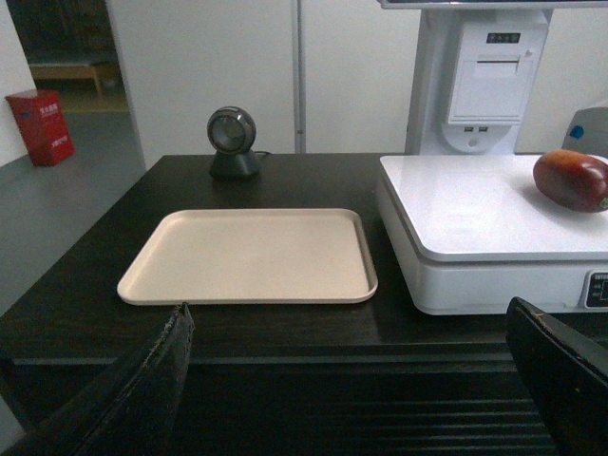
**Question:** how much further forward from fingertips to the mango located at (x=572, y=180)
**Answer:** 30 centimetres

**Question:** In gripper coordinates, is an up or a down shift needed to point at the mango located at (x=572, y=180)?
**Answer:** Down

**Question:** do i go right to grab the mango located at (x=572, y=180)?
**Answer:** Yes

